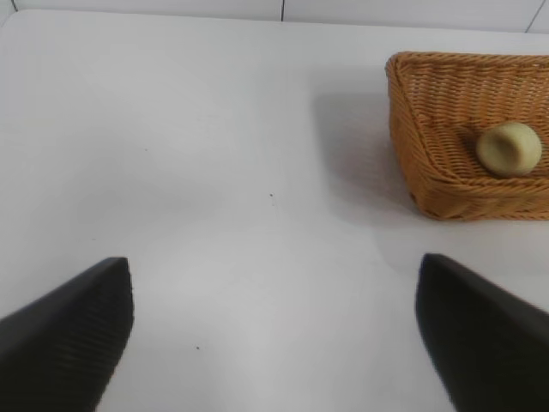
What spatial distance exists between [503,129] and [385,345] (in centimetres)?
25.3

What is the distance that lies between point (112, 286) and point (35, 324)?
27mm

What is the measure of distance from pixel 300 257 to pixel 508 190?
0.184 metres

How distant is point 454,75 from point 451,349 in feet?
1.499

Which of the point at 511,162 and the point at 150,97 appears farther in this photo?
the point at 150,97

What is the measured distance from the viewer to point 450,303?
0.105 metres

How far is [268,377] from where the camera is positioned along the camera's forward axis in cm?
34.0

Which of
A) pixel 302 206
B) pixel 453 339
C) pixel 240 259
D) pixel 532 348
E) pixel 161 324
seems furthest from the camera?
pixel 302 206

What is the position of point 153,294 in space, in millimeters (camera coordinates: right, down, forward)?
(-106, 84, 375)

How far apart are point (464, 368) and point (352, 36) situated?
62.6cm

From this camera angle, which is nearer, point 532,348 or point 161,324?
point 532,348

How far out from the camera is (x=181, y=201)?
441 millimetres

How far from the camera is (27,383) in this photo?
7.5 centimetres

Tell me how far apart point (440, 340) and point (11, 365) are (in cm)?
9.2

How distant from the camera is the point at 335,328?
369 mm

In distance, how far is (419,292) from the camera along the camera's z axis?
124 millimetres

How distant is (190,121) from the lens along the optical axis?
20.34 inches

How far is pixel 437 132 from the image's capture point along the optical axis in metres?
0.514

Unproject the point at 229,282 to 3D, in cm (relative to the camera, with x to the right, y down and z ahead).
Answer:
(-4.4, 7.7, 38.7)

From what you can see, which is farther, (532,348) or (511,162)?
(511,162)

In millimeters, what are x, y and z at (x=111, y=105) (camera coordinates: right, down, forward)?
(-199, -105, 524)

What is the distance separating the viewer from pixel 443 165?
0.483 metres

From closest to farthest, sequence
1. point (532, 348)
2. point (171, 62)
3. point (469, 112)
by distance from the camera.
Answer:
point (532, 348), point (469, 112), point (171, 62)
